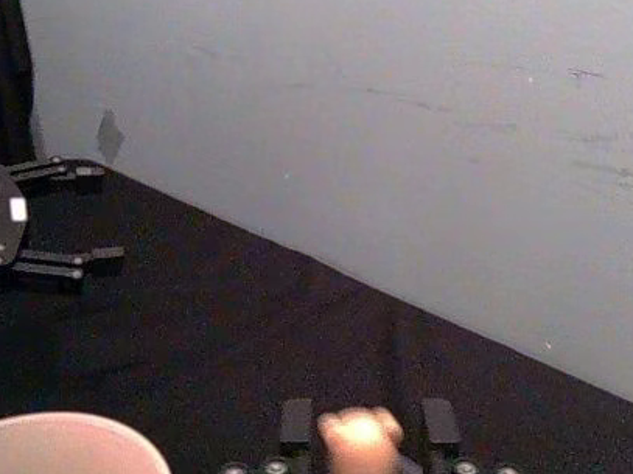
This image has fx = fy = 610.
Between pixel <111, 173> and pixel <462, 64>, the lens is nearest to pixel <462, 64>.
Between pixel <19, 473> and pixel <321, 271>, the lens is nearest to pixel <19, 473>.
The depth of pixel <515, 139> is 0.440 m.
Along the camera's viewing axis, pixel <143, 356> is 0.465 m out.
A string stretched from pixel <588, 320> to pixel <19, 473> would measure 0.375 m.
Pixel <588, 320> lies at roughly 0.442 m from the camera.
